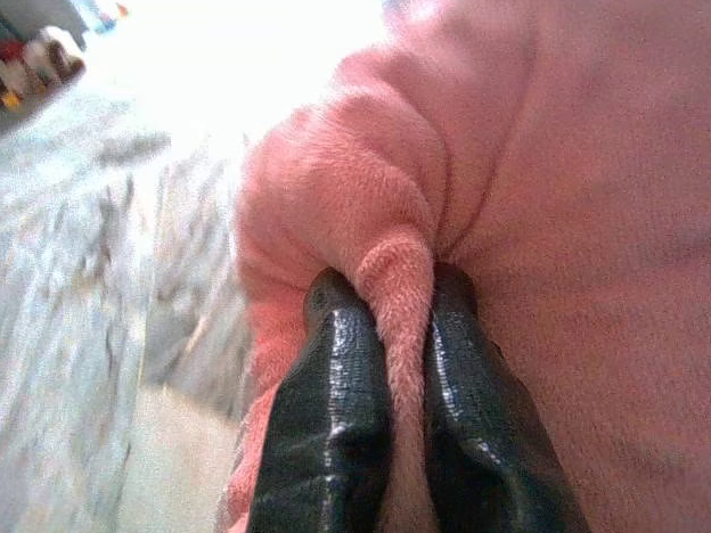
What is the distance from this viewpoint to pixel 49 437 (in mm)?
579

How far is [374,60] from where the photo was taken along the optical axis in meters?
0.107

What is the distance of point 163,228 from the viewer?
2.496ft

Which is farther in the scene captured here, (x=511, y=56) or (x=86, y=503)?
(x=86, y=503)

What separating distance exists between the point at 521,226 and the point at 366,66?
51mm

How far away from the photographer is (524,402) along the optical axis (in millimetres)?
61

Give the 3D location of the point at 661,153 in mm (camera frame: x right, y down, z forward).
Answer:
(63, -23, 93)

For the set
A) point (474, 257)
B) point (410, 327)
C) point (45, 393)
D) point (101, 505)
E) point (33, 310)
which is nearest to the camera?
point (410, 327)

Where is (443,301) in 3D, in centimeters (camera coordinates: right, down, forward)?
(1.3, 0.5, 6.8)

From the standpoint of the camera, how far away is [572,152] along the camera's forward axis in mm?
99

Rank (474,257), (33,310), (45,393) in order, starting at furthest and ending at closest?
(33,310), (45,393), (474,257)

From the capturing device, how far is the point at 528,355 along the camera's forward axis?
0.086 meters

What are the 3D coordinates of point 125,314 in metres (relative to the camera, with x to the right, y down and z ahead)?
(-0.331, 0.071, 0.669)

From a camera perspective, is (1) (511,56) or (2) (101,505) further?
(2) (101,505)

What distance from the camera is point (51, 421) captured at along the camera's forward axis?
1.940 feet

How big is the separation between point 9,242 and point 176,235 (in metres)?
0.388

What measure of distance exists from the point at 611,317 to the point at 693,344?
1.3cm

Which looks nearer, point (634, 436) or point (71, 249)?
point (634, 436)

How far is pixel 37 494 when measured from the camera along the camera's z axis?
539 mm

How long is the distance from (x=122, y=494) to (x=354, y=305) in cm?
56.4

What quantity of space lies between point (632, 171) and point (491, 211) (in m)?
0.029

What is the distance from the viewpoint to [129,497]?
50.5 centimetres
